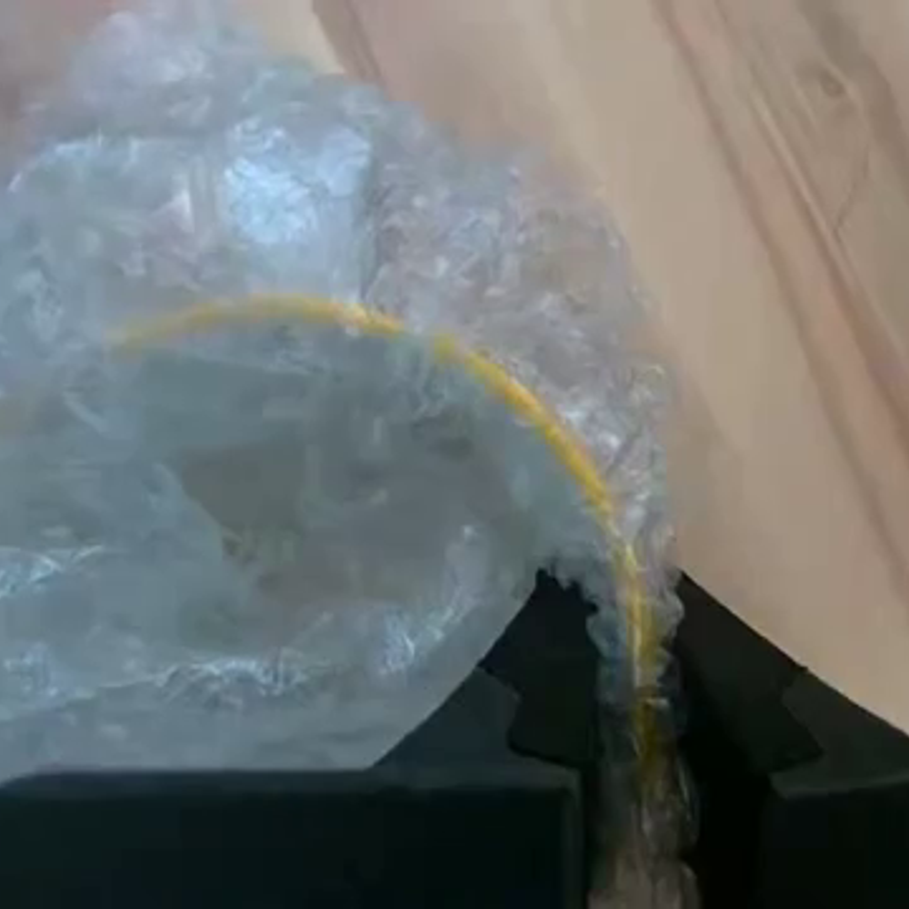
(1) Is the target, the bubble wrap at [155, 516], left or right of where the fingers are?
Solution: Should be left.
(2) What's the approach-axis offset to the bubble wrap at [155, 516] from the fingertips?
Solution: That'd be 27 mm.
